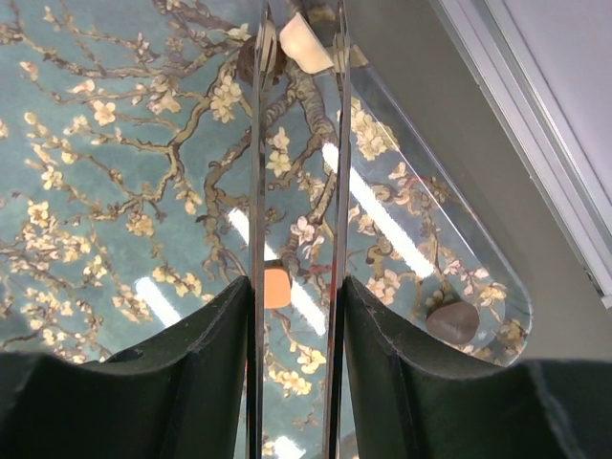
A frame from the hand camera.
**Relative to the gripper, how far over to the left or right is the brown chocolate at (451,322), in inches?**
3.8 in to the right

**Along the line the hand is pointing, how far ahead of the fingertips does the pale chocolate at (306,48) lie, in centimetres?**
About 13.7 cm

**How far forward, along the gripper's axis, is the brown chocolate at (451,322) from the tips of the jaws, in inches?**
About 1.1 in

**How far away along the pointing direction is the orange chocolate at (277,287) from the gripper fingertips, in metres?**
About 0.050 m

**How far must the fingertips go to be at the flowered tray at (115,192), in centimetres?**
About 16.2 cm

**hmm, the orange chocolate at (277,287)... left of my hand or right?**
Left

